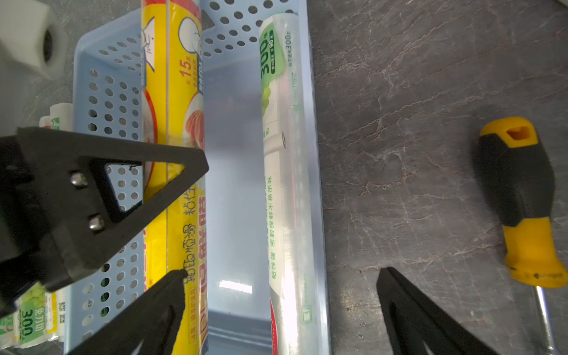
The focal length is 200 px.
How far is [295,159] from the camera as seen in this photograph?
6.58 inches

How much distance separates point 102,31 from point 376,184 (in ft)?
1.028

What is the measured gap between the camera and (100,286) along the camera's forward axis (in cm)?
21.7

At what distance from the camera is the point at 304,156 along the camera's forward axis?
0.168m

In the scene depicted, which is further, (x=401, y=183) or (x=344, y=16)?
(x=344, y=16)

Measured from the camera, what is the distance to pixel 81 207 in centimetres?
9.3

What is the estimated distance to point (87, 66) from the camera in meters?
0.221

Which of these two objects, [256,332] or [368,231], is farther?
[256,332]

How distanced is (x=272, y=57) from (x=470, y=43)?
17.0cm

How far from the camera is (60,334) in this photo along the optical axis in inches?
10.79

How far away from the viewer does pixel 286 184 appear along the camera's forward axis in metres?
0.167

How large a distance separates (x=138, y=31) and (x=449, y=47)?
0.296 m

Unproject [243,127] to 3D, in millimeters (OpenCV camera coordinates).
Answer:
(-42, -50, 236)

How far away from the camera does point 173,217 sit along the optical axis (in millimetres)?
127

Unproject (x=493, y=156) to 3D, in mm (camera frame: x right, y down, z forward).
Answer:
(153, -10, 142)

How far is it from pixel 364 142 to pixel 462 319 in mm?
156

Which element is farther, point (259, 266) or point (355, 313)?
point (259, 266)

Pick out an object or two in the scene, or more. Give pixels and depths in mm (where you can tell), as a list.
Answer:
- white-green roll (280, 184): 169 mm
- yellow-and-black screwdriver (519, 196)
